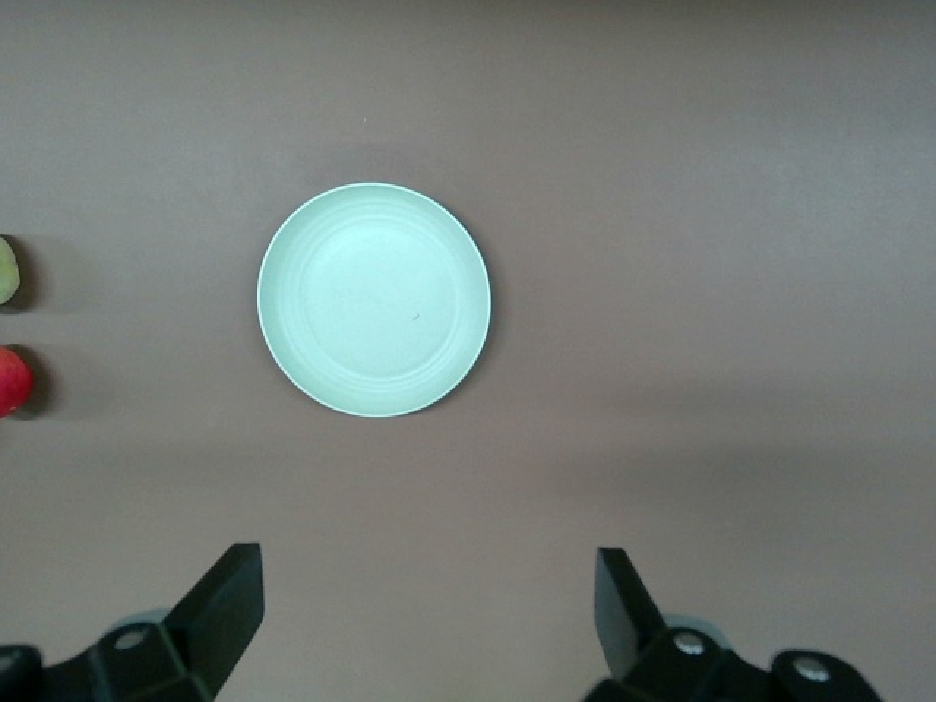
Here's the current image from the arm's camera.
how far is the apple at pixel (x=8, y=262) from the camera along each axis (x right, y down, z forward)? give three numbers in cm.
[-45.4, -8.9, 54.8]

